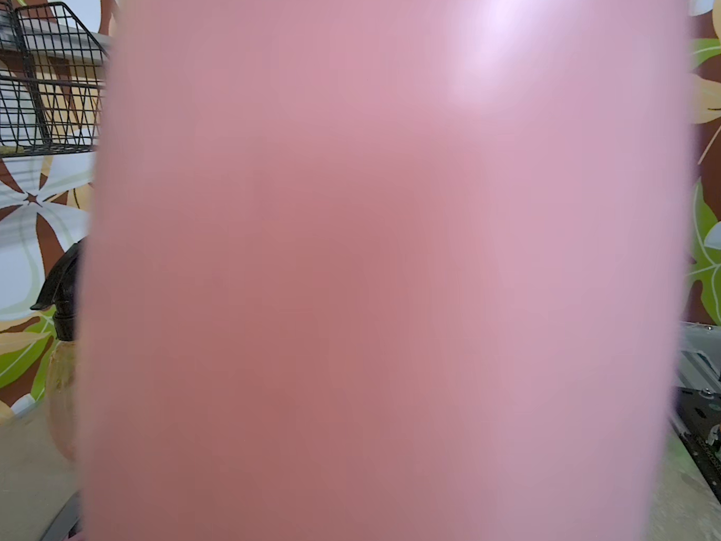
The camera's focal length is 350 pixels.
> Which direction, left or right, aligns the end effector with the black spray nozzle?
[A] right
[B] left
[B] left
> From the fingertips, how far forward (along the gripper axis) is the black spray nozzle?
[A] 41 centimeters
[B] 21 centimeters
[B] 21 centimeters
